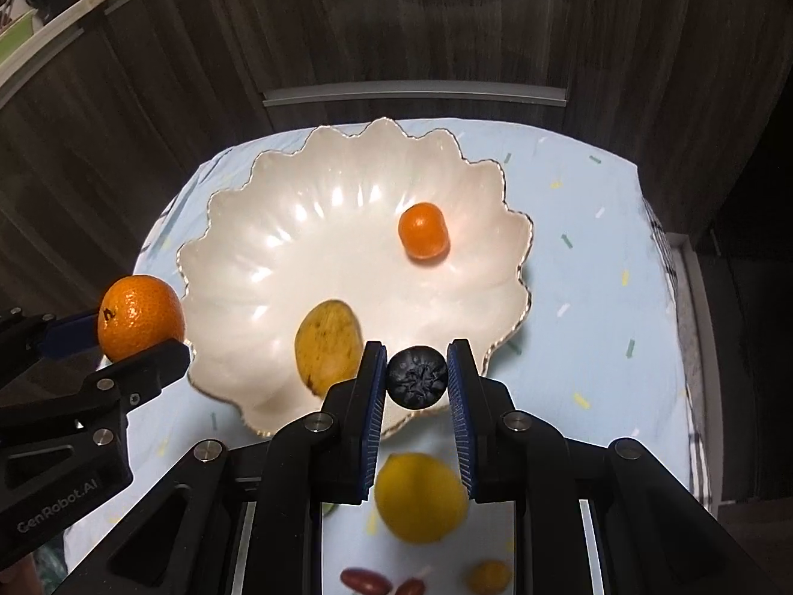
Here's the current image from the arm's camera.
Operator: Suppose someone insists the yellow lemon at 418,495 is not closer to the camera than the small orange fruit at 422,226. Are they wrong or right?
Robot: wrong
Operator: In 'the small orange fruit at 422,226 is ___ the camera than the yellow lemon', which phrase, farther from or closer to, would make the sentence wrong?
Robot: closer to
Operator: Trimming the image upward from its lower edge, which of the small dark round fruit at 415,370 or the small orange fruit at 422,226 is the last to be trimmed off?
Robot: the small orange fruit
